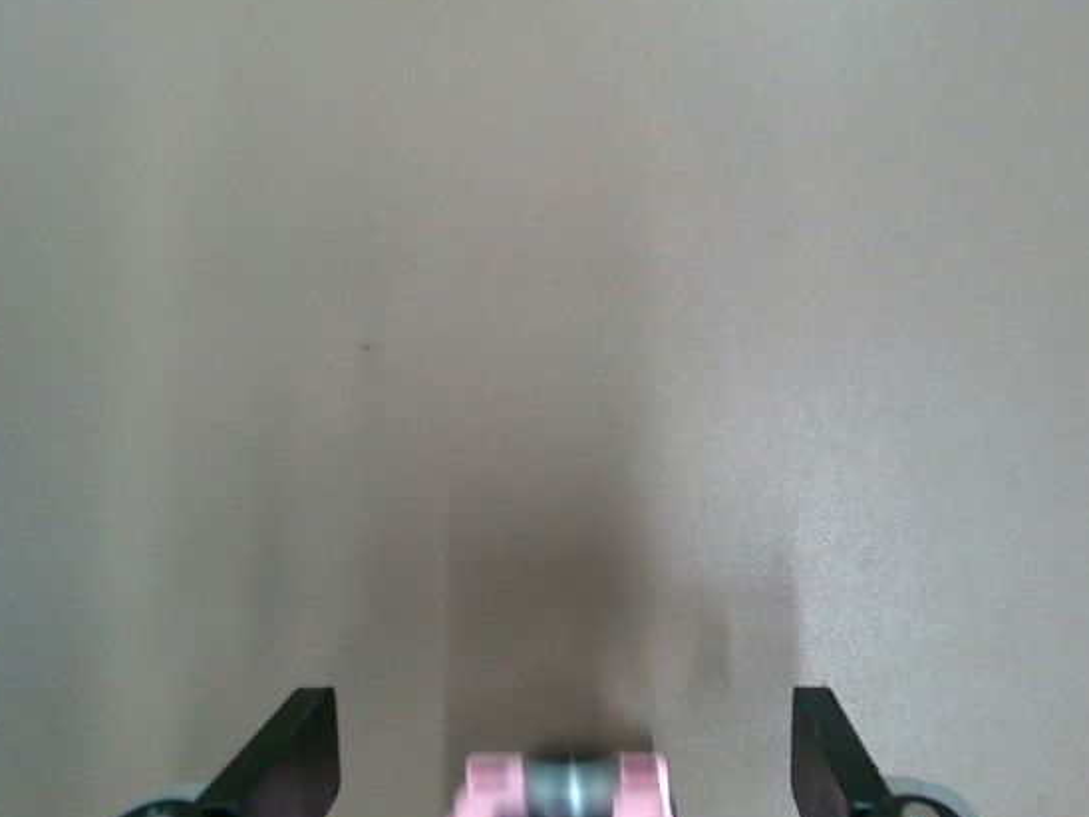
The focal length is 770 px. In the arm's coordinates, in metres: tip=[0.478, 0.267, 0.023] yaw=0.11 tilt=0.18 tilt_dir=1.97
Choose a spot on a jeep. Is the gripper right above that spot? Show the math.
Jeep: pixel (557, 814)
Spot straight below the gripper: (577, 673)
Gap right in the picture ~ -0.003 m
Gap up in the picture ~ -0.025 m
Picture right, in the arm's axes = (cos(yaw), sin(yaw)) = (cos(0.11), sin(0.11)) = (0.994, 0.110)
Picture up, in the arm's axes = (-sin(yaw), cos(yaw)) = (-0.110, 0.994)
Move = gap right * picture right + gap up * picture up = -0.003 * (0.994, 0.110) + (-0.025) * (-0.110, 0.994) = (0.000, -0.025) m
Target = tip + move = (0.478, 0.267) + (0.000, -0.025) = (0.478, 0.242) m
Length of the move = sqrt(0.000**2 + (-0.025)**2) = 0.025 m
Lined up (within 0.02 m)? 0.025 >= 0.02, so no
